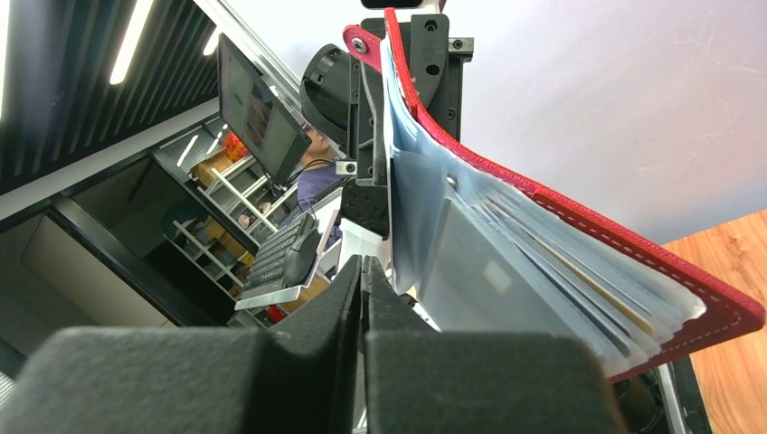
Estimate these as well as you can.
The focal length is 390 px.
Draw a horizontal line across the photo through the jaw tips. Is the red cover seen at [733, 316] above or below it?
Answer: below
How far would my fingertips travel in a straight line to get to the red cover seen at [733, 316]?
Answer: 105 mm
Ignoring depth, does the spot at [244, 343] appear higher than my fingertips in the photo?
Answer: no
